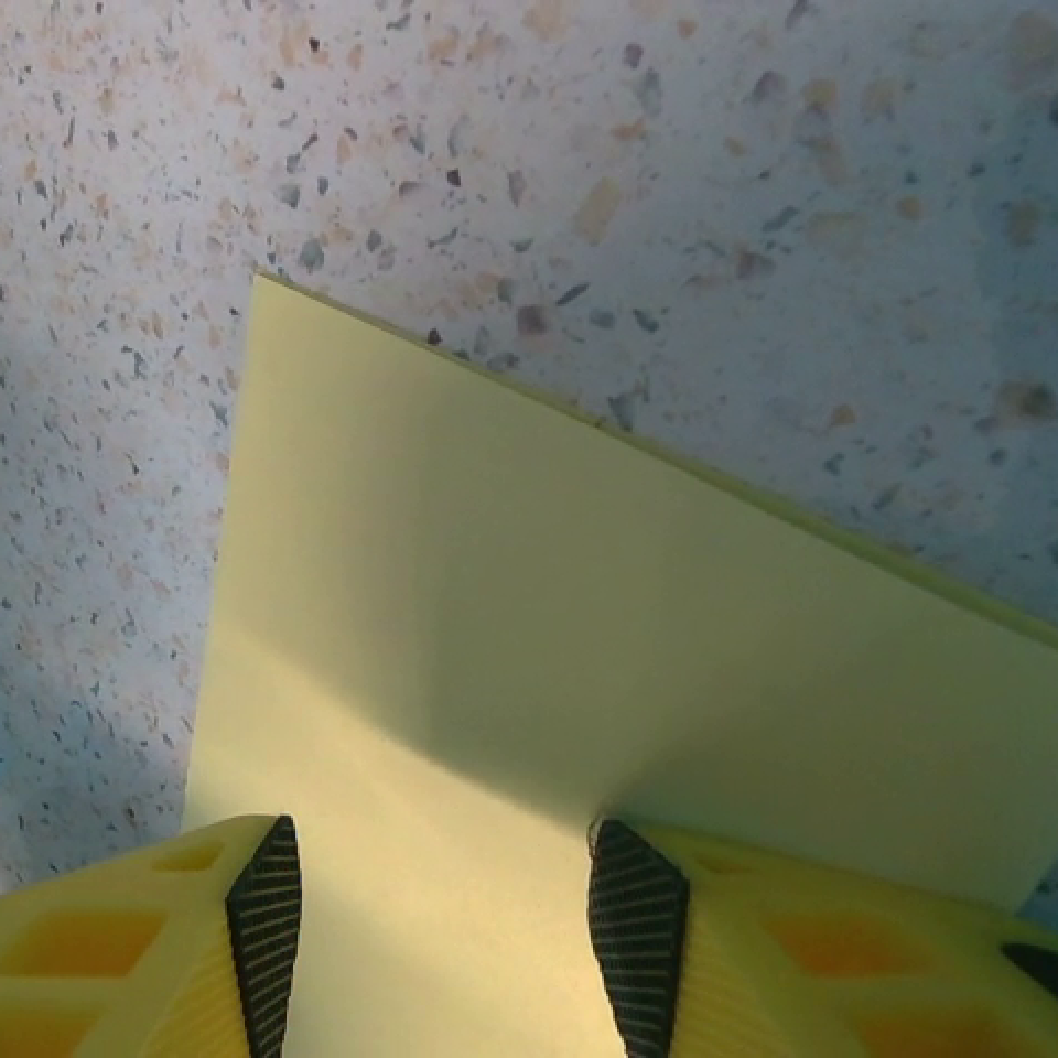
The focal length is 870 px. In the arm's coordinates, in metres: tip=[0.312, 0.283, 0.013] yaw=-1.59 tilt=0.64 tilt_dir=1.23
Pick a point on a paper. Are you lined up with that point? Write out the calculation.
Paper: at (499, 629)
Spot straight below the gripper: (498, 822)
Gap right in the image ≈ 0.000 m
Gap up in the image ≈ 0.024 m
Image right, in the arm's axes = (cos(yaw), sin(yaw)) = (cos(-1.59), sin(-1.59)) = (-0.019, -1.000)
Image up, in the arm's axes = (-sin(yaw), cos(yaw)) = (1.000, -0.019)
Move = gap right * image right + gap up * image up = 0.000 * (-0.019, -1.000) + 0.024 * (1.000, -0.019) = (0.024, 0.000) m
Target = tip + move = (0.312, 0.283) + (0.024, 0.000) = (0.336, 0.283) m
Distance to move = sqrt(0.024^2 + 0.000^2) = 0.024 m
Lined up (within 0.02 m)? 0.024 >= 0.02, so no
